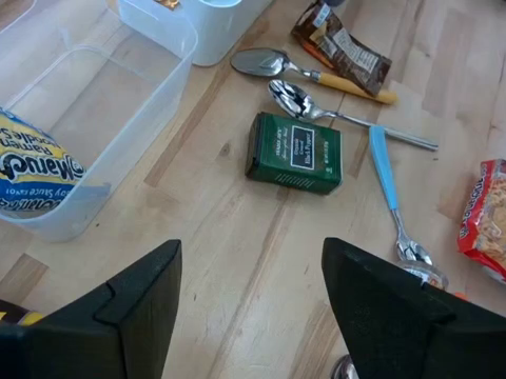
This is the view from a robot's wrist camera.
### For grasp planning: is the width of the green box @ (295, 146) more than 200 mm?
Nope

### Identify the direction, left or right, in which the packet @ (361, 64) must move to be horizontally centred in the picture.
Left

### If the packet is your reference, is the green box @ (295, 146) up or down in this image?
Down

